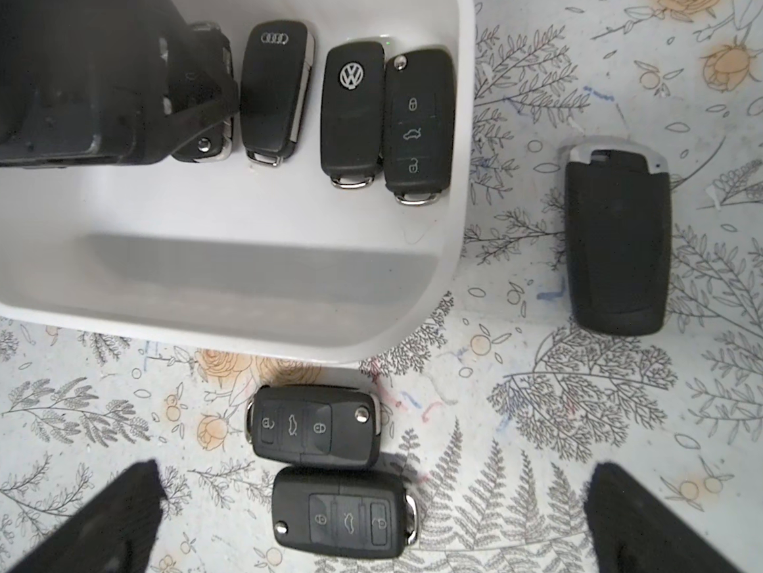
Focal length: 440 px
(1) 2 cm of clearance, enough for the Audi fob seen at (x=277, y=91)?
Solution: no
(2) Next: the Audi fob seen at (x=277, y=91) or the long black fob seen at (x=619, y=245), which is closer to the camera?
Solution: long black fob
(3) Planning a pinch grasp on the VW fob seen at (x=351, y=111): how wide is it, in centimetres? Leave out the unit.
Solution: 3.1
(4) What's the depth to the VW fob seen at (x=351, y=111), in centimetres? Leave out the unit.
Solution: 21.5
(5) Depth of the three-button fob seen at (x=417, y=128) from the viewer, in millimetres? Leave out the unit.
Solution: 205
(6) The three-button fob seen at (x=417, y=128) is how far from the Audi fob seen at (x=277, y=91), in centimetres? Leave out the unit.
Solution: 7.7
